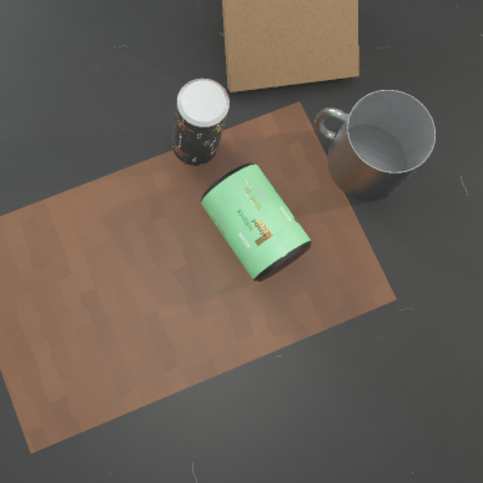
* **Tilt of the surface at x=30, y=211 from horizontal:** 1°
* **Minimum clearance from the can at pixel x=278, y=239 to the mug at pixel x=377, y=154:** 0.075 meters
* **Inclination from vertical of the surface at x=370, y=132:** 89°
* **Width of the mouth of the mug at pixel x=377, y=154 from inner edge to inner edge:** 0.090 meters
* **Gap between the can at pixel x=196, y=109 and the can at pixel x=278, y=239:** 0.036 meters
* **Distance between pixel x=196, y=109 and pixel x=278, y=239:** 0.159 meters
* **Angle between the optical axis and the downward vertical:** 15°
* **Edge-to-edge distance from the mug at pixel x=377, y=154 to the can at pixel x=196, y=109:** 0.103 meters
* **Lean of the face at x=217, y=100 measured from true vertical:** 89°
